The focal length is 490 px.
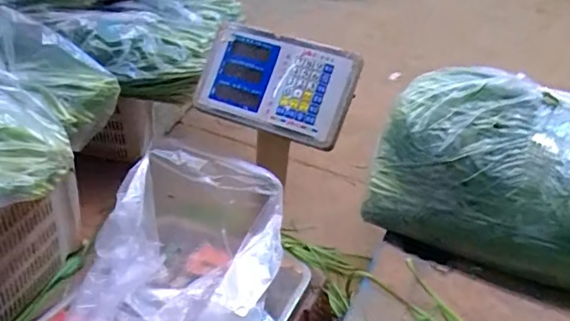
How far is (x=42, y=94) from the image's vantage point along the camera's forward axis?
812 mm

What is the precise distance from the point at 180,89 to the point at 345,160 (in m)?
0.584

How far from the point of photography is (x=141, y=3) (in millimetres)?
1075

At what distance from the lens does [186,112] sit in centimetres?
154.4

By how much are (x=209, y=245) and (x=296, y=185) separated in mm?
753

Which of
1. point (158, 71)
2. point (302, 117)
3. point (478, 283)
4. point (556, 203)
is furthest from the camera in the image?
point (158, 71)

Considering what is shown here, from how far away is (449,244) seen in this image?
88.0cm

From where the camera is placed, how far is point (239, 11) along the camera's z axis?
1.300 m

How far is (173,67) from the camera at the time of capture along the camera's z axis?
109.0 cm

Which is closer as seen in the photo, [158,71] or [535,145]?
[535,145]

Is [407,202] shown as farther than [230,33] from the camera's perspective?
Yes

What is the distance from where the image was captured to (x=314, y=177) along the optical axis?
148.0 cm

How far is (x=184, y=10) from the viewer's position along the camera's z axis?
1.103 metres

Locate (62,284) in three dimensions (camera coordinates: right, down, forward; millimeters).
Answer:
(-469, 260, 1033)

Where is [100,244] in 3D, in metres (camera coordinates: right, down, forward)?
(-0.219, 0.099, 0.580)

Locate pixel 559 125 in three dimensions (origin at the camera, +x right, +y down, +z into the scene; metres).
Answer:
(0.469, -0.059, 0.837)

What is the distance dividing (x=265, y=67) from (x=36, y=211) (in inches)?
19.93

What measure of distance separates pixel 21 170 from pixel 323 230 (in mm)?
730

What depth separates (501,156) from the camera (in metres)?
0.834

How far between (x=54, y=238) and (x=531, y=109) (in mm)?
933

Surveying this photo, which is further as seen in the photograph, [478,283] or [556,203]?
[478,283]

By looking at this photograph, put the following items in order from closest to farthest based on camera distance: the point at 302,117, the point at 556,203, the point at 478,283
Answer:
the point at 302,117, the point at 556,203, the point at 478,283

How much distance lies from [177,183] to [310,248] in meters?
0.528
